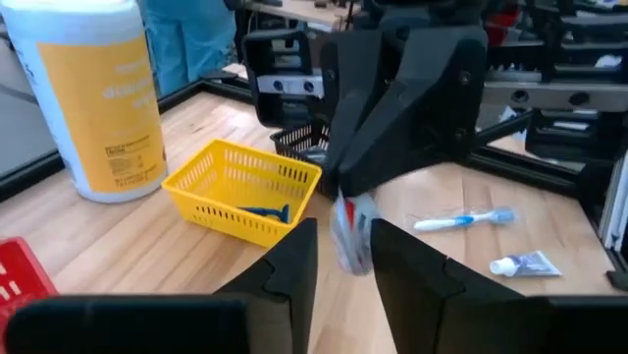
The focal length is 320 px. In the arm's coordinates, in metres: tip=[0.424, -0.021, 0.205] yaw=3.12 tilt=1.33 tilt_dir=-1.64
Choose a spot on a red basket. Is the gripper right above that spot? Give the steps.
Red basket: pixel (26, 285)
Spot straight below the gripper: (345, 235)
Offset right in the image ≈ -0.225 m
Offset up in the image ≈ 0.090 m (as if seen from straight overhead; perspective puts the point's pixel below the landing spot)
Image right, in the arm's axes = (cos(yaw), sin(yaw)) = (cos(3.12), sin(3.12)) = (-1.000, 0.022)
Image up, in the arm's axes = (-sin(yaw), cos(yaw)) = (-0.022, -1.000)
Move = offset right · image right + offset up · image up = -0.225 · (-1.000, 0.022) + 0.090 · (-0.022, -1.000) = (0.223, -0.095) m
New position = tip + move = (0.424, -0.021) + (0.223, -0.095) = (0.647, -0.116) m
Length of the move = √(0.223² + (-0.095)²) = 0.242 m
Lined up (within 0.02 m)? 0.242 ≥ 0.02, so no
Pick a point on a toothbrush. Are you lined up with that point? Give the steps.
Toothbrush: pixel (500, 215)
Spot straight below the gripper: (345, 235)
Offset right in the image ≈ 0.280 m
Offset up in the image ≈ 0.259 m
Image right, in the arm's axes = (cos(yaw), sin(yaw)) = (cos(3.12), sin(3.12)) = (-1.000, 0.022)
Image up, in the arm's axes = (-sin(yaw), cos(yaw)) = (-0.022, -1.000)
Move = offset right · image right + offset up · image up = 0.280 · (-1.000, 0.022) + 0.259 · (-0.022, -1.000) = (-0.286, -0.253) m
New position = tip + move = (0.424, -0.021) + (-0.286, -0.253) = (0.138, -0.274) m
Length of the move = √((-0.286)² + (-0.253)²) = 0.382 m
Lined up (within 0.02 m)? 0.382 ≥ 0.02, so no
